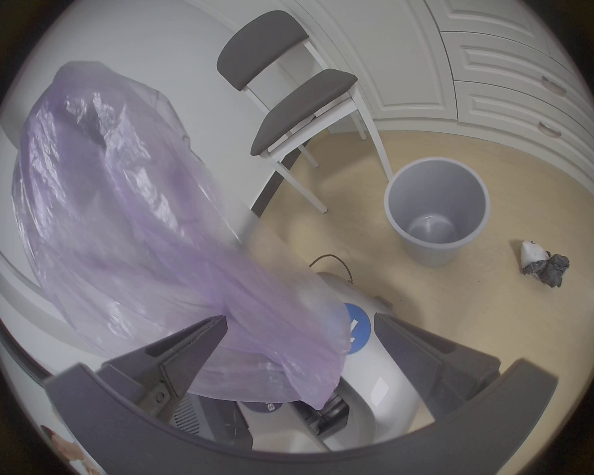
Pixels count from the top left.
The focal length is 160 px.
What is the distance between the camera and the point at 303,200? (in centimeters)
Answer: The depth is 92.1 centimeters.
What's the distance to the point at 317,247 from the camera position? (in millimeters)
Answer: Its depth is about 725 millimeters.
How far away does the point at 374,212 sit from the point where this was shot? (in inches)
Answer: About 23.7 inches.
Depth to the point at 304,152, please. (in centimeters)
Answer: Its depth is about 87.1 centimeters.
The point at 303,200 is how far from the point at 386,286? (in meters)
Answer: Best guess: 0.636 meters.
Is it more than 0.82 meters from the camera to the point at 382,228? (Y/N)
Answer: N
